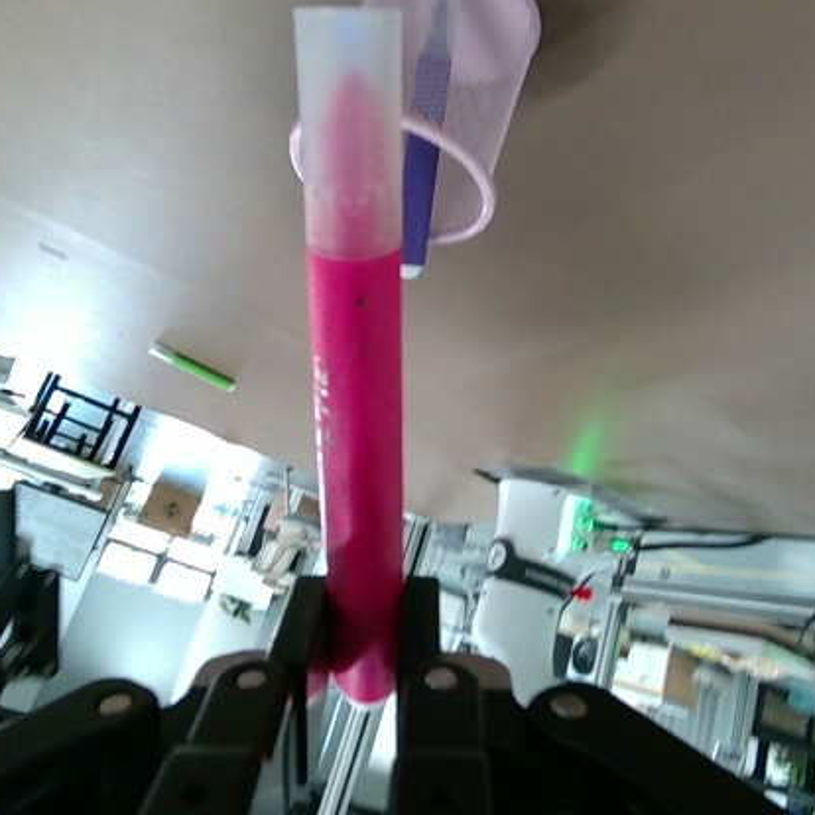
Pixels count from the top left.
Hey, how wide's the magenta-pink pen? Measure in centimetres. Answer in JSON.
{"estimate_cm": 1.4}
From where this photo was taken, how far away is the magenta-pink pen? Measure in centimetres. Answer in JSON.
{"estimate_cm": 10.4}
